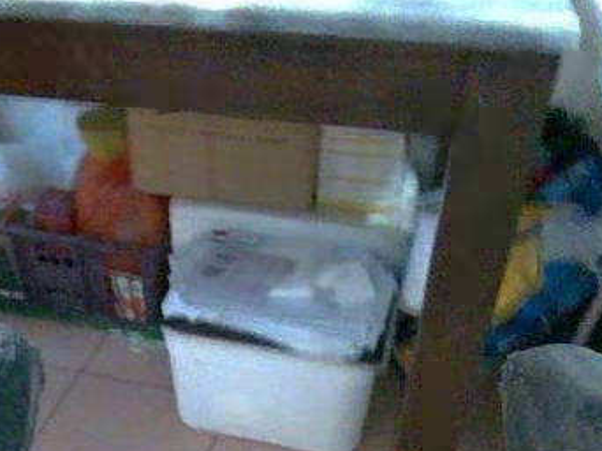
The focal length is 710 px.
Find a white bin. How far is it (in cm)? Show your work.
Position in the image: (243, 390)
Opposite edges: (175, 379), (366, 411)
Apparent size = sqrt((366 - 175)^2 + (411 - 379)^2) = 194 px
True size: about 28.0 cm
Depth = focal length * true size / apparent size = 710 * 28.0 / 194 = 102.5 cm
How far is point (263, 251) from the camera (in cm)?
105.3
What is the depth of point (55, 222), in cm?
126.4
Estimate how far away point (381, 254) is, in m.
1.063
